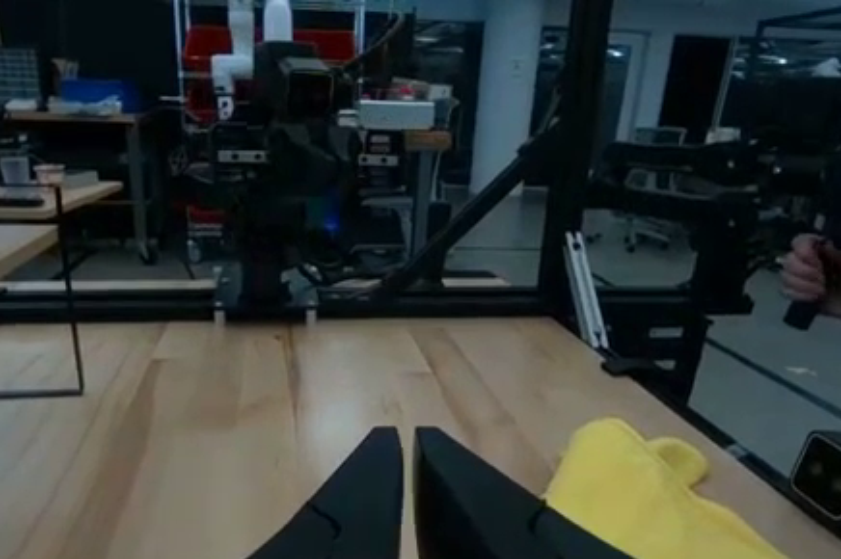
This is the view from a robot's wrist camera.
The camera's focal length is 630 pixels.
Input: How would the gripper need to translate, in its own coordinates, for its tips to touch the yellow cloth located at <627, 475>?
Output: Move 15.3 centimeters to the right, 14.5 centimeters down and 23.6 centimeters forward.
